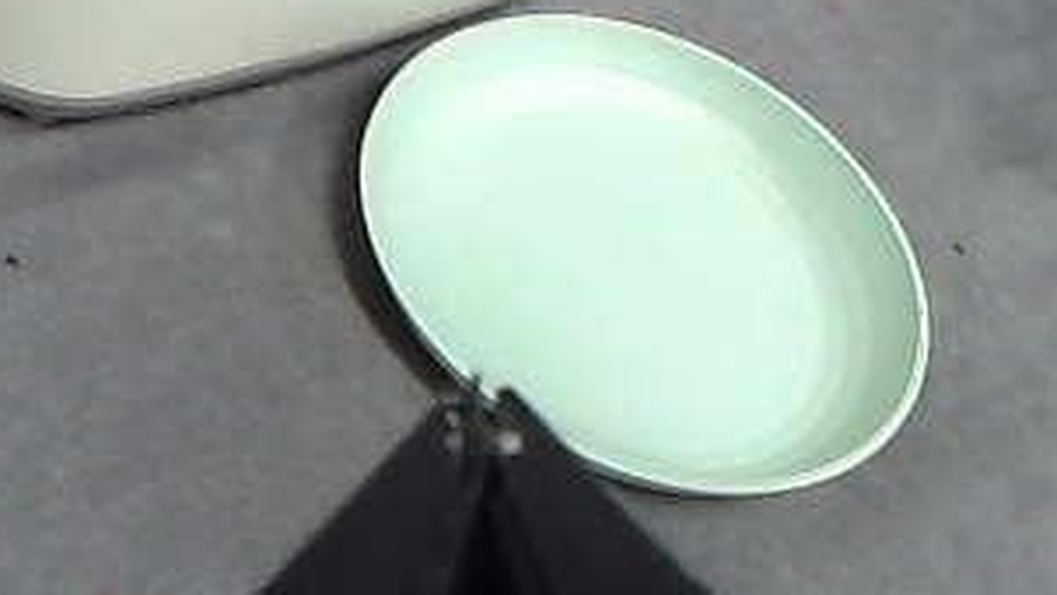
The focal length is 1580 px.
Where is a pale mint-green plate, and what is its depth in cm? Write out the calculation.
Position in the image: (621, 232)
Edges: (392, 84), (901, 419)
Size in pixels = √((901 − 392)² + (419 − 84)²) = 609 px
Real size ≈ 19.9 cm
Distance = focal length × real size / size in pixels = 1580 × 19.9 / 609 = 51.6 cm
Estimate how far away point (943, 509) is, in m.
0.51
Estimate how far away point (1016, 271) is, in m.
0.60
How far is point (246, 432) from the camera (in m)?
0.45
